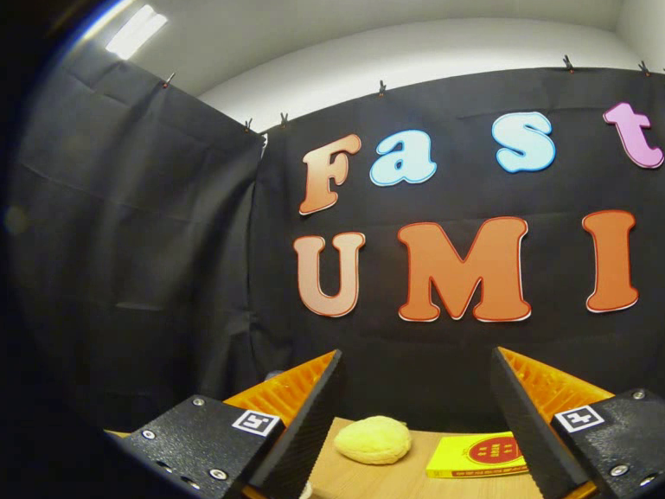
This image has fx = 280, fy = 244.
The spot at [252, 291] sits 1.17 m from the camera.
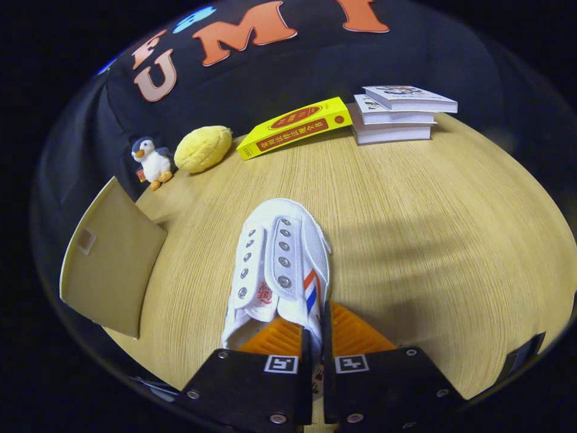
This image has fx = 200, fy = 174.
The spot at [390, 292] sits 0.15 m from the camera.
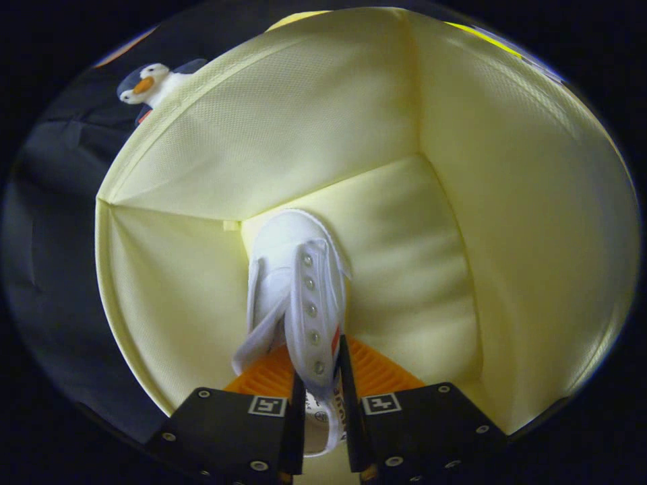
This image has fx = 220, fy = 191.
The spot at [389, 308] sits 0.18 m from the camera.
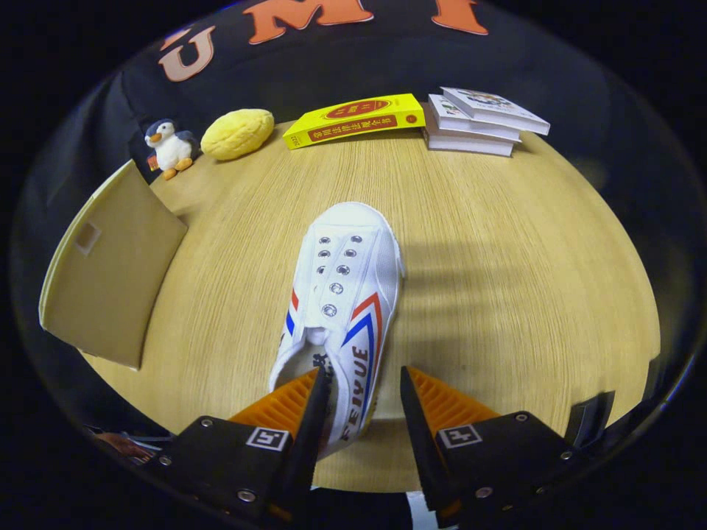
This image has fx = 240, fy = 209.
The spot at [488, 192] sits 0.28 m from the camera.
